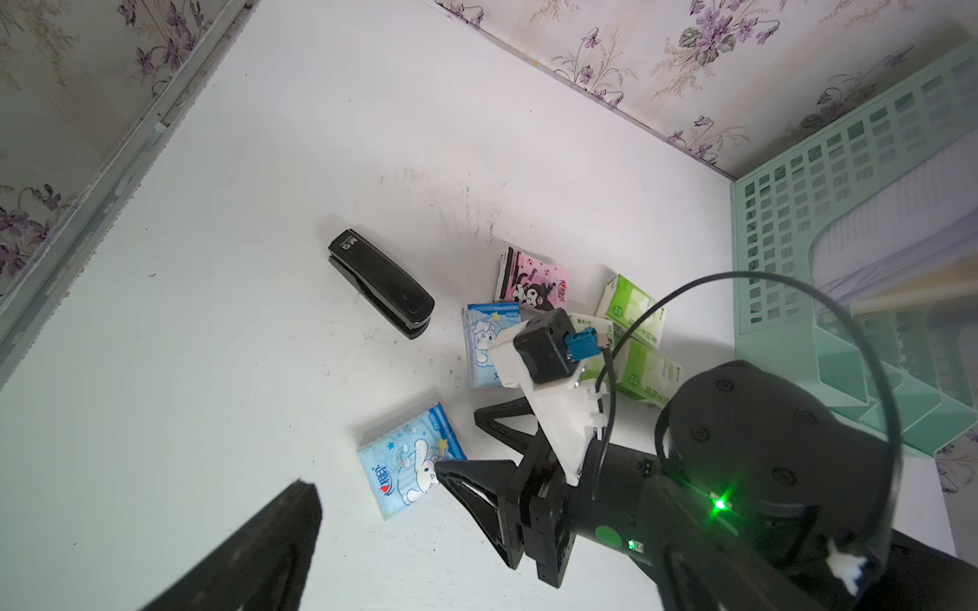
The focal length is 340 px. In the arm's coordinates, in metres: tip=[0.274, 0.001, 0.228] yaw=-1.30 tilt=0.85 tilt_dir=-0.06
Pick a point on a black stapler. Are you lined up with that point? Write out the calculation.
Black stapler: pixel (395, 294)
Going straight down, the gripper lands at: (394, 447)
Gap right in the picture ≈ -0.012 m
Gap up in the picture ≈ 0.114 m
Picture right, in the arm's axes = (cos(yaw), sin(yaw)) = (cos(-1.30), sin(-1.30)) = (0.267, -0.964)
Picture up, in the arm's axes = (-sin(yaw), cos(yaw)) = (0.964, 0.267)
Move = gap right × picture right + gap up × picture up = -0.012 × (0.267, -0.964) + 0.114 × (0.964, 0.267) = (0.107, 0.042) m
Goal = tip + move = (0.274, 0.001) + (0.107, 0.042) = (0.381, 0.043) m
Distance to move = √(0.107² + 0.042²) = 0.115 m
Lined up (within 0.02 m)? 0.115 ≥ 0.02, so no
